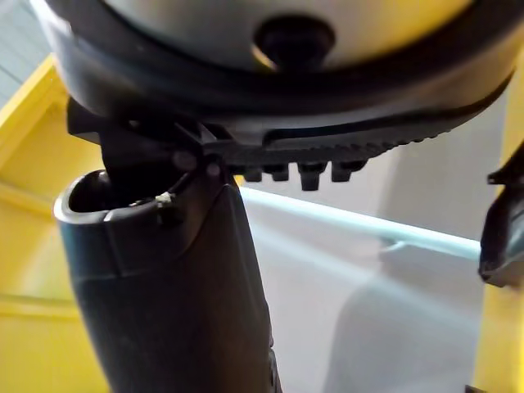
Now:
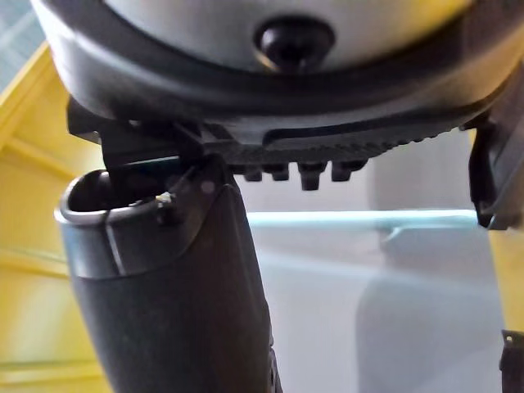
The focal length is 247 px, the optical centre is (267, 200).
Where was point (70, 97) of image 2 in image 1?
on the gripper
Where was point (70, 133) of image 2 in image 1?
on the gripper
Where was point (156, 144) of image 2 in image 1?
on the gripper
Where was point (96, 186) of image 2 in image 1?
on the gripper
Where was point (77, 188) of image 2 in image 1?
on the gripper
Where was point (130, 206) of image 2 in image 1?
on the gripper
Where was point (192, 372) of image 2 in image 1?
on the gripper
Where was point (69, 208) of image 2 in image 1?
on the gripper
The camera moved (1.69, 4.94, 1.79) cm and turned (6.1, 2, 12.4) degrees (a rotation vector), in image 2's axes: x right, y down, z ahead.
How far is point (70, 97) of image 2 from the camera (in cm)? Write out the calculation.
In image 1: it moves with the camera, so can't triangulate
Estimated depth ≈ 8.1 cm
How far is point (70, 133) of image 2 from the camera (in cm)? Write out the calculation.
In image 1: it moves with the camera, so can't triangulate
Estimated depth ≈ 6.9 cm
